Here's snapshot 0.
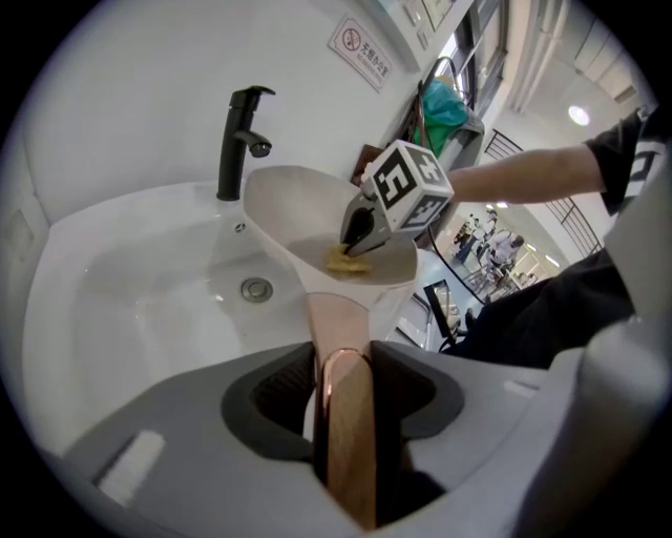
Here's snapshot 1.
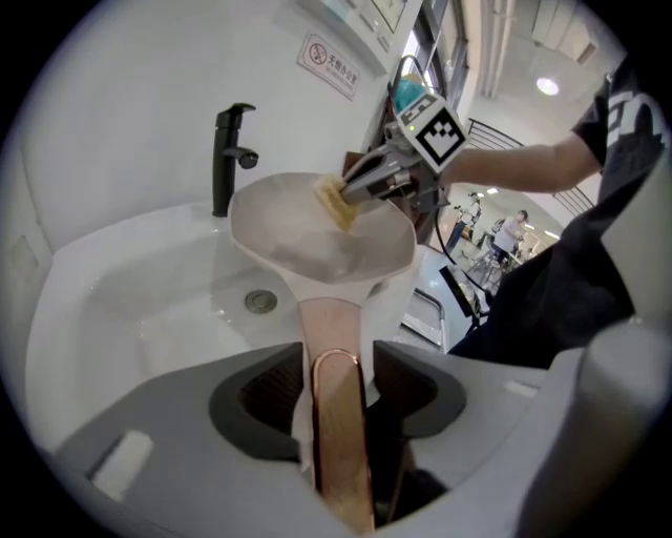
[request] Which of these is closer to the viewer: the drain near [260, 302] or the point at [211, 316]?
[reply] The point at [211, 316]
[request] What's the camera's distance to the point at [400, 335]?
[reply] Approx. 80.4 cm
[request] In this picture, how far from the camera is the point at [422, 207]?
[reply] Approx. 22.5 cm
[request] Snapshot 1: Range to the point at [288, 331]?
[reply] Approx. 25.4 cm
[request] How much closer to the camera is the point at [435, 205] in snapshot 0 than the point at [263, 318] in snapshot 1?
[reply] 10.0 cm
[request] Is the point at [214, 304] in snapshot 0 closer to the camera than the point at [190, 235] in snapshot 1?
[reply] No
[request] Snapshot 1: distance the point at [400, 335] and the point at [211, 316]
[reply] Approx. 86.3 cm
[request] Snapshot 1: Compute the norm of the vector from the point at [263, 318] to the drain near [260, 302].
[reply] Approx. 3.7 cm
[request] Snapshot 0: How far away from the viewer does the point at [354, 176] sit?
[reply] Approx. 56.9 cm
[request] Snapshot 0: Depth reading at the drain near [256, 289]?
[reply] Approx. 28.3 cm
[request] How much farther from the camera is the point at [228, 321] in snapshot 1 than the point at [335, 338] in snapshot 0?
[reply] 13.8 cm
